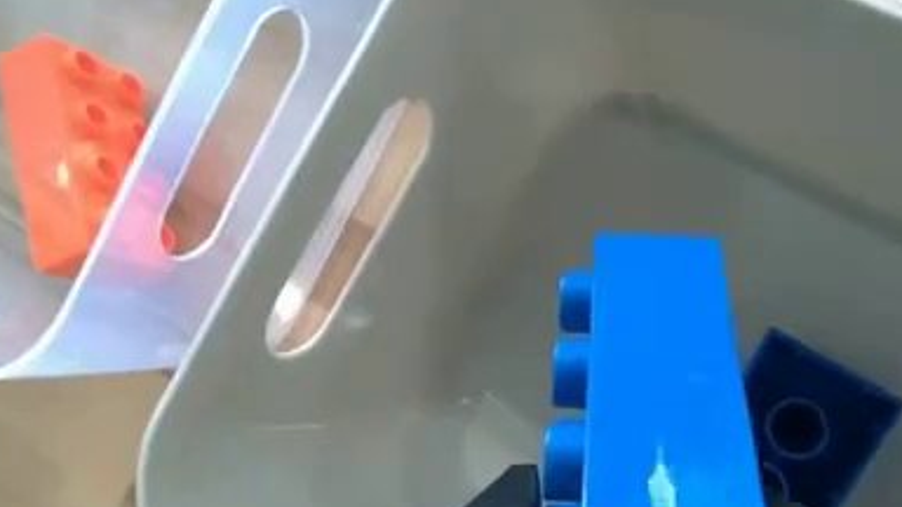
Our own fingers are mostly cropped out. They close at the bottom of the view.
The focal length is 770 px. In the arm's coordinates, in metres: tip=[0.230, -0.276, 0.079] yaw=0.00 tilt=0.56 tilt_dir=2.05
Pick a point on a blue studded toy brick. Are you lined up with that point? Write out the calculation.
Blue studded toy brick: at (661, 444)
Where the gripper would land: (626, 494)
Gap right in the picture ~ 0.008 m
Gap up in the picture ~ 0.007 m
Picture right, in the arm's axes = (cos(yaw), sin(yaw)) = (cos(0.00), sin(0.00)) = (1.000, 0.000)
Picture up, in the arm's axes = (-sin(yaw), cos(yaw)) = (0.000, 1.000)
Move = gap right * picture right + gap up * picture up = 0.008 * (1.000, 0.000) + 0.007 * (0.000, 1.000) = (0.008, 0.007) m
New position = tip + move = (0.230, -0.276) + (0.008, 0.007) = (0.238, -0.269) m
Length of the move = sqrt(0.008**2 + 0.007**2) = 0.011 m
Lined up (within 0.02 m)? 0.011 < 0.02, so yes
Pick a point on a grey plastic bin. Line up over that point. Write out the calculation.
Grey plastic bin: at (492, 264)
Where the gripper would land: (626, 494)
Gap right in the picture ~ -0.052 m
Gap up in the picture ~ 0.059 m
Picture right, in the arm's axes = (cos(yaw), sin(yaw)) = (cos(0.00), sin(0.00)) = (1.000, 0.000)
Picture up, in the arm's axes = (-sin(yaw), cos(yaw)) = (0.000, 1.000)
Move = gap right * picture right + gap up * picture up = -0.052 * (1.000, 0.000) + 0.059 * (0.000, 1.000) = (-0.052, 0.059) m
New position = tip + move = (0.230, -0.276) + (-0.052, 0.059) = (0.178, -0.217) m
Length of the move = sqrt((-0.052)**2 + 0.059**2) = 0.079 m
Already lined up (within 0.02 m)? 0.079 >= 0.02, so no
